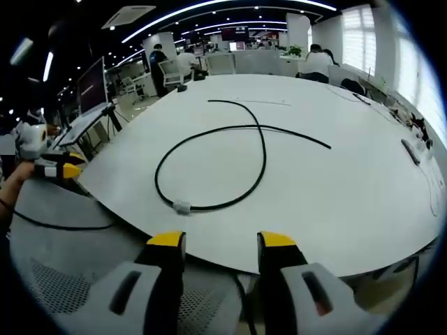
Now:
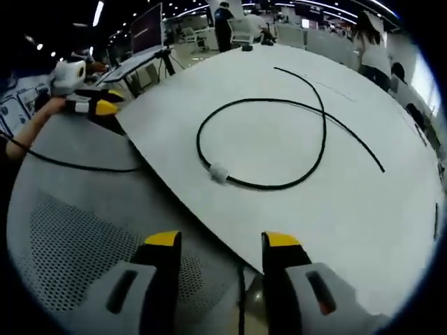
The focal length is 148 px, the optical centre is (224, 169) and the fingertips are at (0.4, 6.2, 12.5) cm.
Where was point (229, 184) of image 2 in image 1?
[194, 213]
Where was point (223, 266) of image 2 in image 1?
[217, 280]
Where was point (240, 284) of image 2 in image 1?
[239, 290]
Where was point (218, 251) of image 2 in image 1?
[209, 271]
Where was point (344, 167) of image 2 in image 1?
[289, 162]
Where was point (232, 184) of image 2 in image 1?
[197, 212]
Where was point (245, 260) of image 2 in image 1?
[236, 269]
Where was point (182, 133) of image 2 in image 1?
[141, 182]
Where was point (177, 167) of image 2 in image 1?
[145, 212]
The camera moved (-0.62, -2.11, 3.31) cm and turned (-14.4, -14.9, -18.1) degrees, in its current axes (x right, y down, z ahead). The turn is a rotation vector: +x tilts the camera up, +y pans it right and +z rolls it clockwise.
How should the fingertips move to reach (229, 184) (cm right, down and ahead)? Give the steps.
Match in image 1: (194, 213)
Lens distortion: too large to triangulate
Depth by eye ~ 23.6 cm
Right of the camera = (x - centre x) * depth / focal length = (229 - 224) * 23.6 / 148 = 0.8 cm
Down from the camera = (y - centre y) * depth / focal length = (184 - 169) * 23.6 / 148 = 2.4 cm
From the fingertips = (right, down, depth) - fingertips = (0.8, 2.4, 23.6) - (0.4, 6.2, 12.5) = (0.4, -3.8, 11.1) cm
Would the fingertips close on that exact spot? no
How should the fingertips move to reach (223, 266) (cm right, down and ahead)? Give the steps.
Match in image 1: (217, 280)
Lens distortion: too large to triangulate
Depth by eye ~ 16.5 cm
Right of the camera ~ 0.0 cm
Down from the camera ~ 12.8 cm
From the fingertips = (right, down, depth) - fingertips = (0.0, 12.8, 16.5) - (0.4, 6.2, 12.5) = (-0.4, 6.6, 4.0) cm
Would the fingertips close on that exact spot? no
